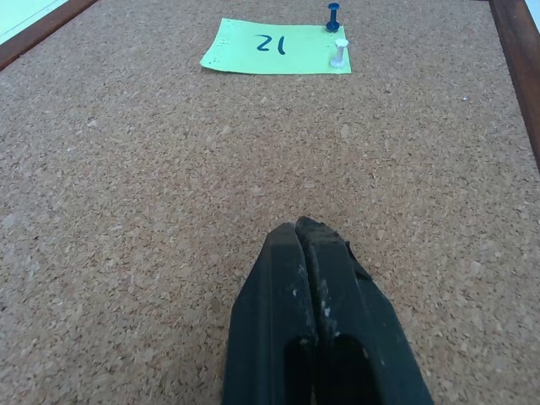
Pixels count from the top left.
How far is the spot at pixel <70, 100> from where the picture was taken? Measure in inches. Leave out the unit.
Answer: 6.2
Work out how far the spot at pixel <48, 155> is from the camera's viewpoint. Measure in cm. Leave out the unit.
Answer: 13.3
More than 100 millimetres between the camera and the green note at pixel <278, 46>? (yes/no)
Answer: Yes.
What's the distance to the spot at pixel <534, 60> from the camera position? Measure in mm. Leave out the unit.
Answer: 158
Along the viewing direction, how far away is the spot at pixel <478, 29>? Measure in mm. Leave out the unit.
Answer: 179
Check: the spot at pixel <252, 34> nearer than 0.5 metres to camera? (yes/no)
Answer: Yes.
